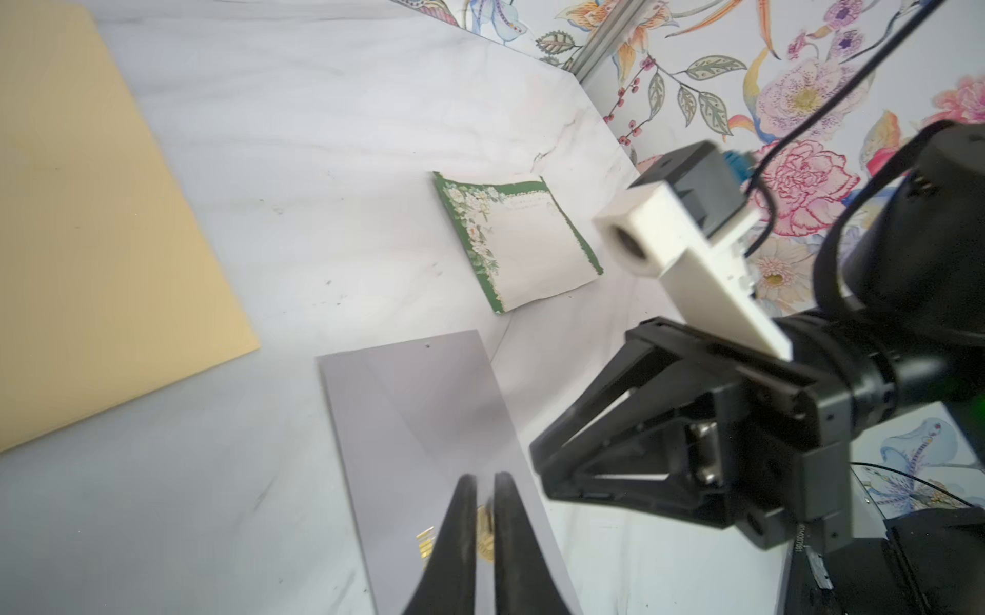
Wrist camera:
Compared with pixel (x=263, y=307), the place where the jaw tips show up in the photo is lower.
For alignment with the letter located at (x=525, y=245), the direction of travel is right.
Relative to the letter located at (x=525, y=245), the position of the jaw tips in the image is lower.
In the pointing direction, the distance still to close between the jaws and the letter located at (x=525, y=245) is 26 centimetres.
